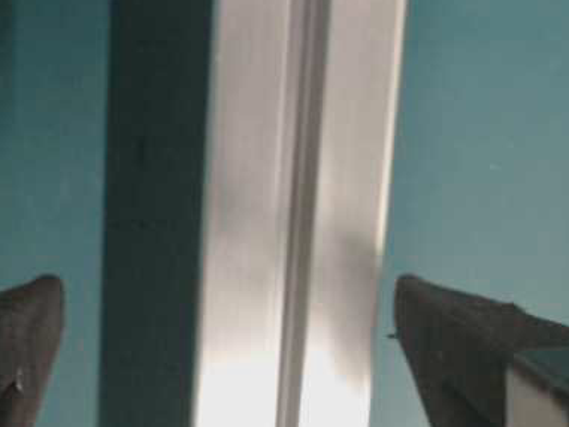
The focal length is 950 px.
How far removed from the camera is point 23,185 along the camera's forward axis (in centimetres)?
18.8

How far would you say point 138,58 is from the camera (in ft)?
0.60

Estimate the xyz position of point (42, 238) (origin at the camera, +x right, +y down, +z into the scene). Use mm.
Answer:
(-49, 5, 189)

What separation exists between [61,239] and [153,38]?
4.4cm

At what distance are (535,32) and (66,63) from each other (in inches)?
3.60

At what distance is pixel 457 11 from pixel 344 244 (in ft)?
0.18

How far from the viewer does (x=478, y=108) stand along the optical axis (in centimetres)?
19.0

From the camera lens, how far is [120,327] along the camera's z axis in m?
0.19

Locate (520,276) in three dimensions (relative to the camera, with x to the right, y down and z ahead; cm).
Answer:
(4.9, 1.3, 19.9)

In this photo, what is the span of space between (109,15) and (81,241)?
0.147 ft

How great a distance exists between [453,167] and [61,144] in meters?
0.08

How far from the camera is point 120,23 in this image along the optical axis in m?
0.18

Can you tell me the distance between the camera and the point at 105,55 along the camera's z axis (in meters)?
0.18

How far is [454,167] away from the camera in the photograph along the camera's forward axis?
19.2 centimetres

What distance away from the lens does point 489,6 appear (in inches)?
7.37

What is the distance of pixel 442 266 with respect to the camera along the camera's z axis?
0.648 ft

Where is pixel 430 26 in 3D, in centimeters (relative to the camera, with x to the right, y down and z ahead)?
(2.8, -3.6, 18.7)

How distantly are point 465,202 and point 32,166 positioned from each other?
0.09 meters
